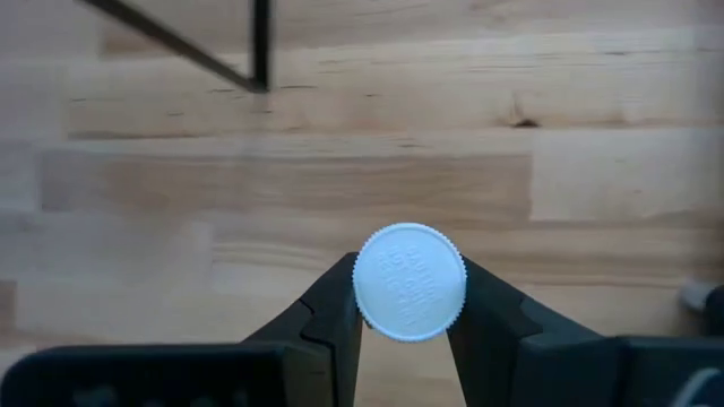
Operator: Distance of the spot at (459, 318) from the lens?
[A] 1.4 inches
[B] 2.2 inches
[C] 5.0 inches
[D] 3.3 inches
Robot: D
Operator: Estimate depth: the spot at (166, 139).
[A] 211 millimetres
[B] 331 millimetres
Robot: A
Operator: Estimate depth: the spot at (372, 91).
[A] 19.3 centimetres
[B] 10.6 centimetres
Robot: A
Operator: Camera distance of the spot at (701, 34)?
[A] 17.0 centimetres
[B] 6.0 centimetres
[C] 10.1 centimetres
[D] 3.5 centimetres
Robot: A
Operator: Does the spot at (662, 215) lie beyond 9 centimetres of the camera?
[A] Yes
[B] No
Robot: A
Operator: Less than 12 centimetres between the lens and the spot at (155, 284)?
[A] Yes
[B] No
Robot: B
